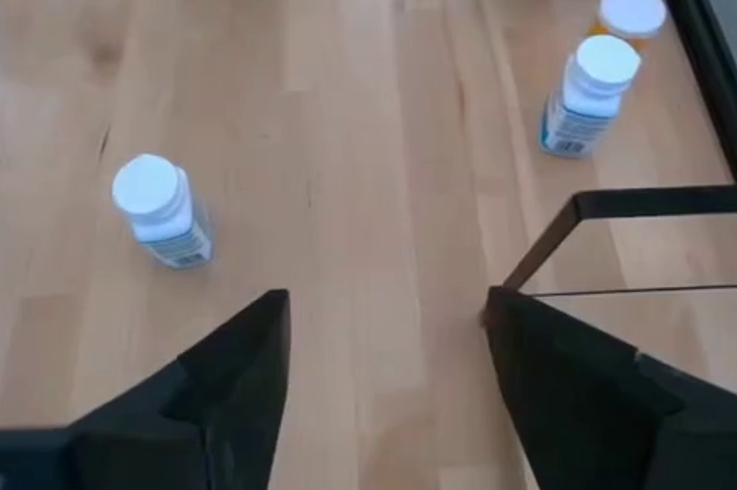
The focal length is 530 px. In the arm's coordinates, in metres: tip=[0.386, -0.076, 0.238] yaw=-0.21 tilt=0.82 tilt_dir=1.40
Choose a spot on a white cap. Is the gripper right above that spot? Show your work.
White cap: at (632, 8)
Where the gripper would land: (379, 429)
Error right in the image ~ 0.186 m
Error up in the image ~ 0.271 m
Image right, in the arm's axes = (cos(yaw), sin(yaw)) = (cos(-0.21), sin(-0.21)) = (0.978, -0.208)
Image up, in the arm's axes = (-sin(yaw), cos(yaw)) = (0.208, 0.978)
Move = error right * image right + error up * image up = 0.186 * (0.978, -0.208) + 0.271 * (0.208, 0.978) = (0.238, 0.226) m
Goal = tip + move = (0.386, -0.076) + (0.238, 0.226) = (0.624, 0.150) m
Distance to move = sqrt(0.238**2 + 0.226**2) = 0.328 m
Lined up (within 0.02 m)? 0.328 >= 0.02, so no
